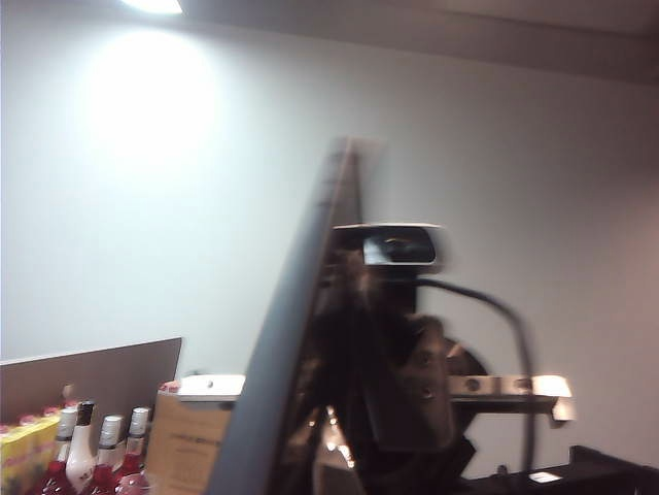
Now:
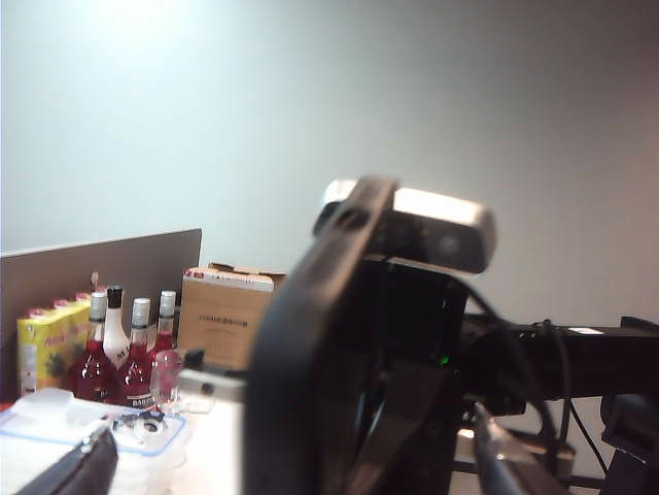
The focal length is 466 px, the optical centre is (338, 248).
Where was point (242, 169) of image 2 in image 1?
[227, 278]
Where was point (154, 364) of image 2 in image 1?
[119, 489]
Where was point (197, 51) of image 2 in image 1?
[192, 169]
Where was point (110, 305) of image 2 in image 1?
[79, 422]
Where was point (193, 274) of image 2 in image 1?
[168, 389]
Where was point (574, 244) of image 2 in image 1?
[555, 358]
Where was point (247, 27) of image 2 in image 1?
[240, 150]
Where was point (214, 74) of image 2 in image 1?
[207, 191]
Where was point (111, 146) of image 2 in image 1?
[100, 255]
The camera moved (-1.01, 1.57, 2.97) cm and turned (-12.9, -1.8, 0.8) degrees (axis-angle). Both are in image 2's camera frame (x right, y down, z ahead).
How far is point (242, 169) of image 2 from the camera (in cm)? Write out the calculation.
Match in image 1: (227, 278)
Lens distortion: small
Without the rotation = (227, 278) rotated by (12.9, 1.8, -0.8) degrees = (241, 174)
Shift in y = 174 - 169 = 5 px, too small to triangulate
Depth ≈ 201.8 cm
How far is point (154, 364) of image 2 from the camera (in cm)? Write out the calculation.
Match in image 1: (119, 489)
Lens distortion: small
Without the rotation = (119, 489) rotated by (12.9, 1.8, -0.8) degrees = (156, 368)
Shift in y = 368 - 364 = 4 px, too small to triangulate
Depth ≈ 93.3 cm
